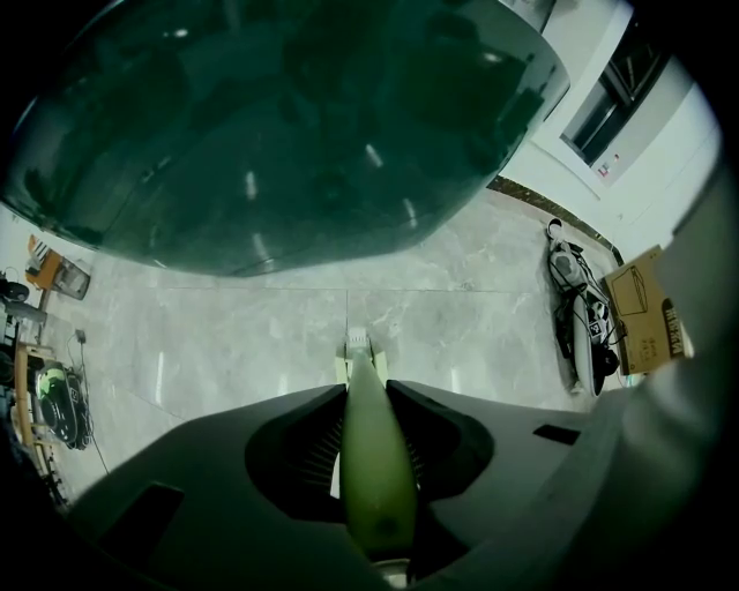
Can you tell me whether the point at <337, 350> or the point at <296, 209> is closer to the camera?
point at <296, 209>

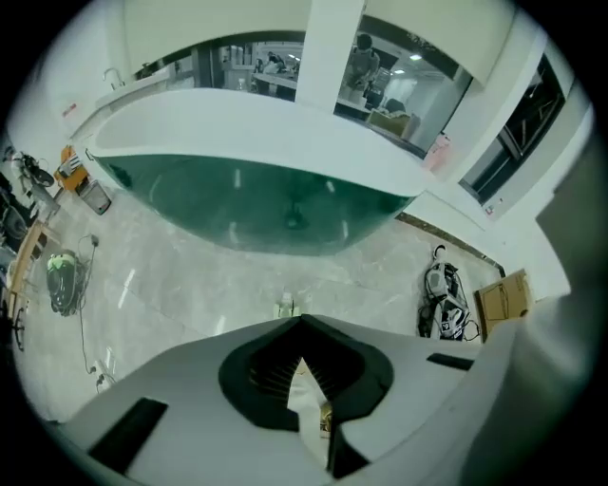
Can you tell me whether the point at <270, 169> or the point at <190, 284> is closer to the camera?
point at <270, 169>

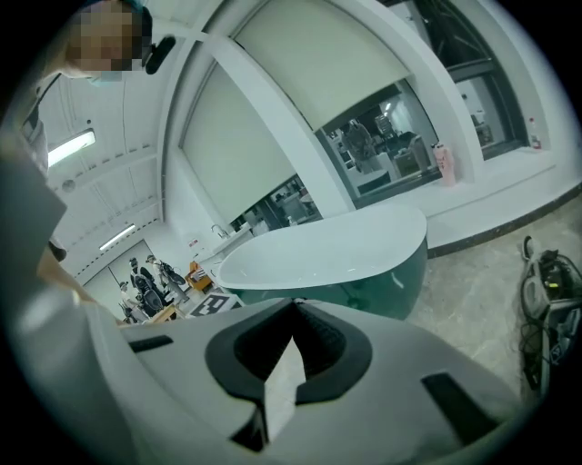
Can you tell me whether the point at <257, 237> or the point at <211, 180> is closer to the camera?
point at <257, 237>

